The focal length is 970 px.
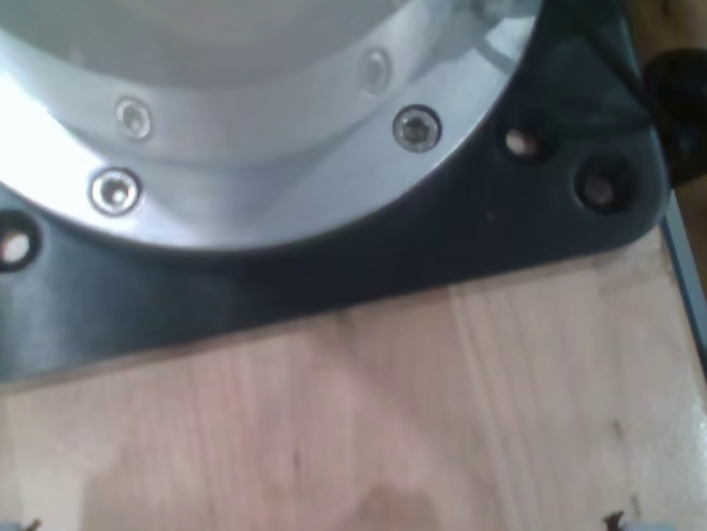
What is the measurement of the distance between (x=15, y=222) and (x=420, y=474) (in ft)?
0.29

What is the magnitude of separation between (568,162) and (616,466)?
0.06 meters

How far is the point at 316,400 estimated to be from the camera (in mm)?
188

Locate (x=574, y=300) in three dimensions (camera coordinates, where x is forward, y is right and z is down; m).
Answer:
(0.193, 0.044, 0.007)

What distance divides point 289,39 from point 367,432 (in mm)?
104

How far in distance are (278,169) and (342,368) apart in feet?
0.19

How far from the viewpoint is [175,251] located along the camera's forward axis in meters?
0.17

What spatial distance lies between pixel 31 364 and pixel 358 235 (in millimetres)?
66

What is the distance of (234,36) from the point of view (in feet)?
0.32

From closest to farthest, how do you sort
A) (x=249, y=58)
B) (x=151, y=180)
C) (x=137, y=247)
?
(x=249, y=58), (x=151, y=180), (x=137, y=247)

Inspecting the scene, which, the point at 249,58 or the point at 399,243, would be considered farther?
the point at 399,243

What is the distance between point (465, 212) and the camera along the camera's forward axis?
0.584 ft

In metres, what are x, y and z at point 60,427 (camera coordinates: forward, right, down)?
(0.185, -0.055, 0.031)

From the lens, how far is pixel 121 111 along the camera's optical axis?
117mm

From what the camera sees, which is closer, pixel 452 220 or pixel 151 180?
pixel 151 180

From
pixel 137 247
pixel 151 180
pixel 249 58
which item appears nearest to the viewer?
pixel 249 58

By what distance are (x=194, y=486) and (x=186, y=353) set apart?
2.5 centimetres

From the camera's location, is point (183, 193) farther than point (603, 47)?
No

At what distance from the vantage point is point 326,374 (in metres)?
0.19

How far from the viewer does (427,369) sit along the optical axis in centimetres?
19.0

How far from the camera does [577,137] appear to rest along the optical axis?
7.58 inches

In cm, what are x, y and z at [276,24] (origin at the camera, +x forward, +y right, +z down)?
(9.6, -0.8, -2.3)

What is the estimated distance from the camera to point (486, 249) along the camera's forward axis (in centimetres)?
18.9
